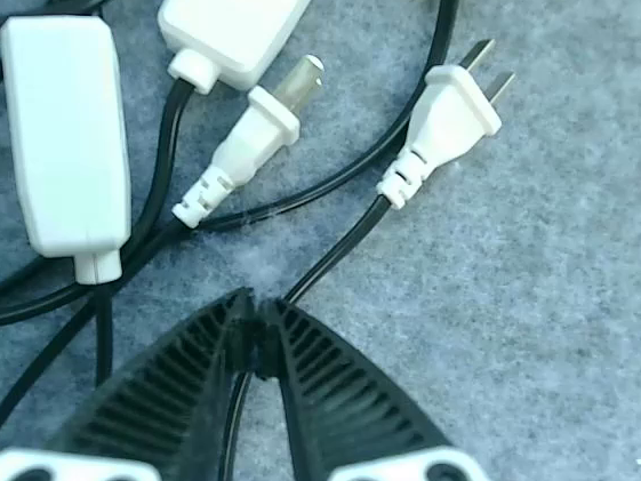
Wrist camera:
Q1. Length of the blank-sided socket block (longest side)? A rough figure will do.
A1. About 6 centimeters, I think.

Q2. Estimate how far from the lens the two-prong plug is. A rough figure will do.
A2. Maybe 14 centimeters.

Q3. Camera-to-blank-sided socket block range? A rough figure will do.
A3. 11 centimeters or so.

